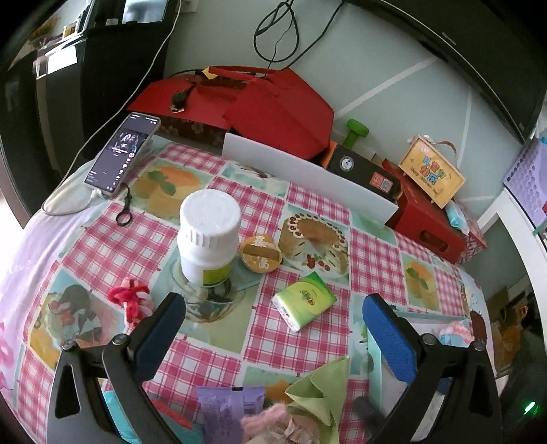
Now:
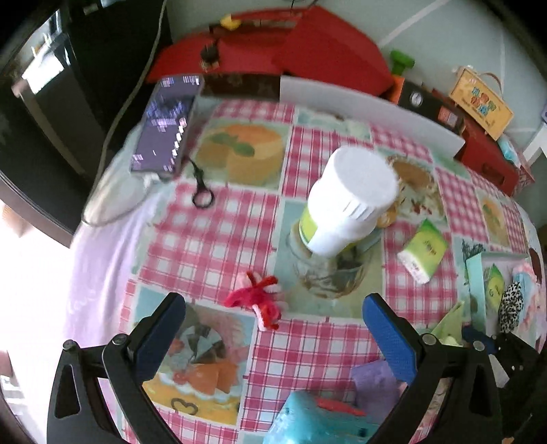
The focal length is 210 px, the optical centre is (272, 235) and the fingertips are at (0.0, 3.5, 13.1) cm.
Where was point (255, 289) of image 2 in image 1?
[129, 290]
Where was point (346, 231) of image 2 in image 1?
[194, 257]
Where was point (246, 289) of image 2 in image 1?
[122, 288]
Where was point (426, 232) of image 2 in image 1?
[308, 283]
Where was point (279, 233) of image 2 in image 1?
[168, 259]
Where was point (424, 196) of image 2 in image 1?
[326, 253]
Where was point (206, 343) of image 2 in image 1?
[90, 325]
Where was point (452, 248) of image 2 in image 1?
[349, 305]
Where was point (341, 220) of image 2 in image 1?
[188, 246]
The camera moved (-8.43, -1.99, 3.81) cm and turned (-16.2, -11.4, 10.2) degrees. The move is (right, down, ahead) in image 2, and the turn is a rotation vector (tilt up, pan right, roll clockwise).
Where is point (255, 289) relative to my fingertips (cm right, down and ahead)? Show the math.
Match in image 1: (129, 290)
Lens distortion: too large to triangulate
Estimated depth ≈ 16.7 cm
Right of the camera = (x − centre x) × depth ÷ focal length = (255 − 272) × 16.7 ÷ 210 = -1.4 cm
Down from the camera = (y − centre y) × depth ÷ focal length = (289 − 235) × 16.7 ÷ 210 = 4.3 cm
Offset = (right, down, depth) − fingertips = (-1.4, 4.3, 16.7) − (0.0, 3.5, 13.1) = (-1.4, 0.8, 3.6) cm
Between the fingers? no
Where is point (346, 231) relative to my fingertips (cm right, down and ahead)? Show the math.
Match in image 1: (194, 257)
Lens distortion: small
Without the rotation = (194, 257) rotated by (16.2, 11.4, -10.2) degrees = (238, 207)
Disparity in x = 238 − 346 = -108 px
Pixels from centre = 238 − 272 = -34 px
Depth = (focal length × move right − pixels from centre × move ahead) ÷ disparity = (210 × (-8.43) − (-34) × 3.81) ÷ (-108) = (-1770.3 − (-129.54)) ÷ (-108) = -1640.76 ÷ (-108) = 15.2 cm
Right of the camera ≈ 5.5 cm
Down from the camera ≈ -0.2 cm
Offset = (right, down, depth) − fingertips = (5.5, -0.2, 15.2) − (0.0, 3.5, 13.1) = (5.5, -3.7, 2.1) cm
Between the fingers? no
